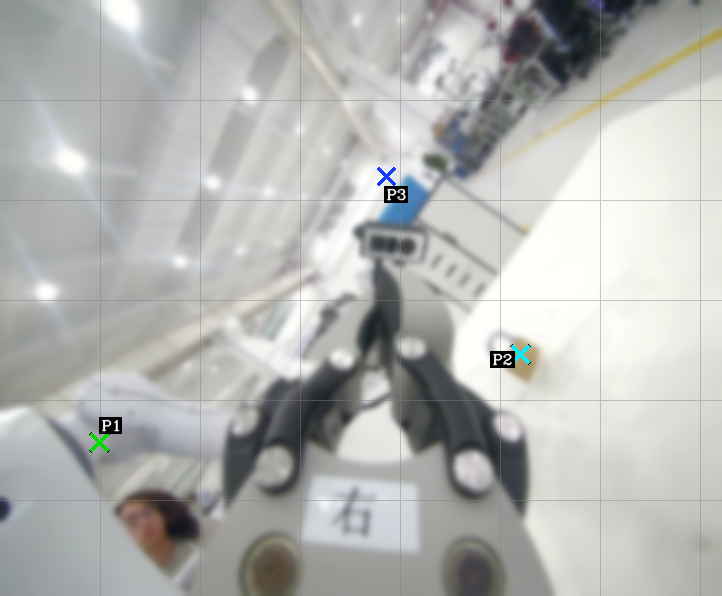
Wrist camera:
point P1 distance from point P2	2 feet
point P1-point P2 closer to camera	Point P2
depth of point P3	20 feet
